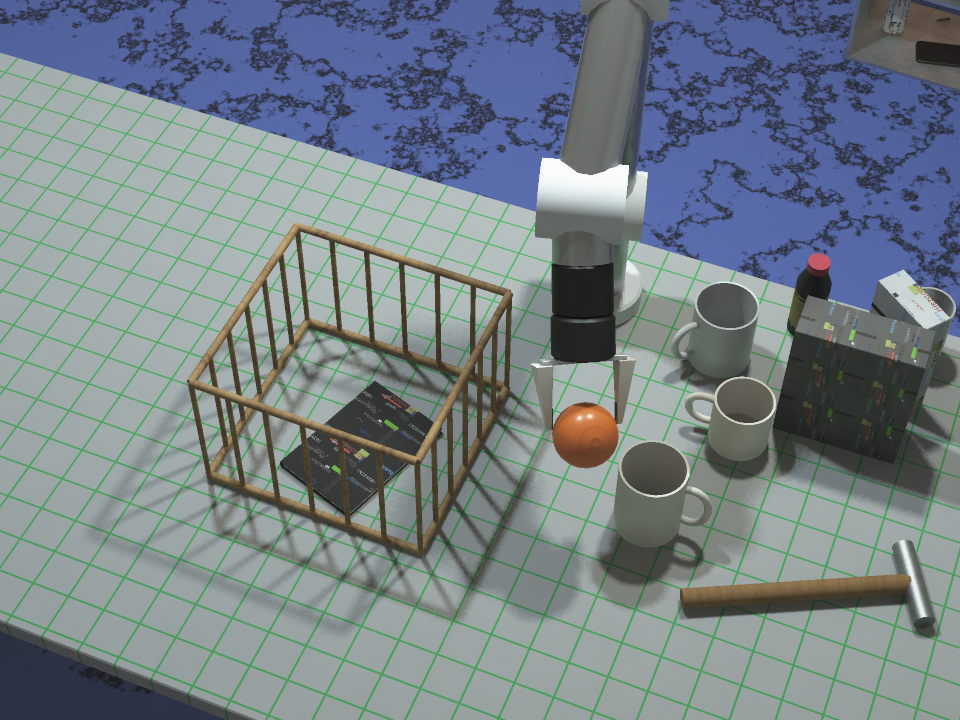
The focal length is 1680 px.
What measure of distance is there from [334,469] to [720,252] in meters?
1.590

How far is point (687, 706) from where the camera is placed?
1.971 meters

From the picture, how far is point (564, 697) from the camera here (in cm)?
197.8

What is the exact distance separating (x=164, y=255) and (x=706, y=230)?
150.7 centimetres

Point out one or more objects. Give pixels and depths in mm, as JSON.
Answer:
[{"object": "mug", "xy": [654, 477], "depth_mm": 2135}, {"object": "book", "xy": [368, 422], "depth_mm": 2221}]

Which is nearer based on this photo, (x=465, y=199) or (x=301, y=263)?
(x=301, y=263)

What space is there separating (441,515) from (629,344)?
389 millimetres

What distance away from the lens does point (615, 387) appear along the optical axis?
2001 millimetres

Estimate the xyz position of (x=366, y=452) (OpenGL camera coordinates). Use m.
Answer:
(-0.148, -0.121, -2.190)

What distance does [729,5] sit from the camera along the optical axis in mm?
4073

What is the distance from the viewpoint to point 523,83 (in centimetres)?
388.8

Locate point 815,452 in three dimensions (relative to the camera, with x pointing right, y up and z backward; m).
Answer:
(0.441, -0.122, -2.207)

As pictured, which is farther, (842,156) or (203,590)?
(842,156)

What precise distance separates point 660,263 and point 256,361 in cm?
61.2

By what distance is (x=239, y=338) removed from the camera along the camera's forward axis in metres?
2.324

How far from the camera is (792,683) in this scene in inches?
78.40

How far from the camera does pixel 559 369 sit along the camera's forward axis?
7.524 feet

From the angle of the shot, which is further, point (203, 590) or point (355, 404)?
point (355, 404)
